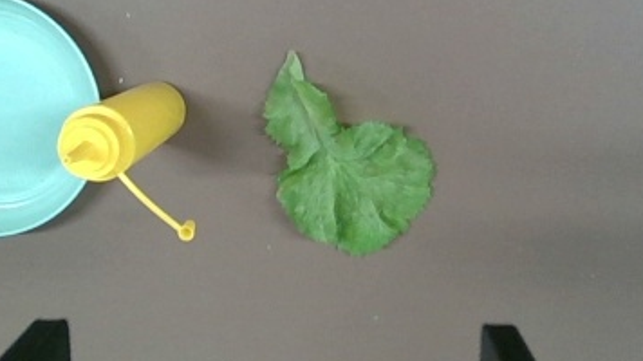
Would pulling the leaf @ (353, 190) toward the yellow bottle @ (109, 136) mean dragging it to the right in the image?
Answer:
no
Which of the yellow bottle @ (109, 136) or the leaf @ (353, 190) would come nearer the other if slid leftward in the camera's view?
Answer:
the leaf
